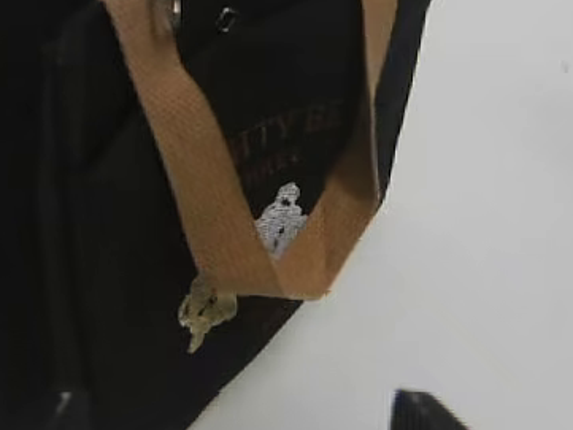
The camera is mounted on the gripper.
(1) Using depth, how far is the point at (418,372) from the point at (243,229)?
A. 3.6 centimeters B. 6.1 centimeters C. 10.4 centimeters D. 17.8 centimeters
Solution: C
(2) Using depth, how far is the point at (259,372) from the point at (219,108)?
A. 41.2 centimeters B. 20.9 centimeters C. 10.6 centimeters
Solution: C
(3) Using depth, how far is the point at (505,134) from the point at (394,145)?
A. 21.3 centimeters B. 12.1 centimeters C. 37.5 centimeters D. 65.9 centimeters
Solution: B
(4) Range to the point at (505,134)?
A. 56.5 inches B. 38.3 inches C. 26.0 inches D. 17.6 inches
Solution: D
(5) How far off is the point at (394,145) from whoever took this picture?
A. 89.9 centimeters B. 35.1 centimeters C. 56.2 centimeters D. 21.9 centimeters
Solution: B
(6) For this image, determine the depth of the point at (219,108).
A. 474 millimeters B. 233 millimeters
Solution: B
